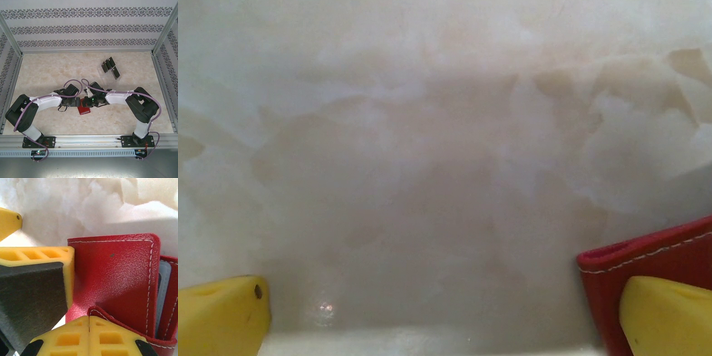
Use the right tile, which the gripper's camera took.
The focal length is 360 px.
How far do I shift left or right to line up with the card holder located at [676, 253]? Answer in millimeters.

60 mm right.

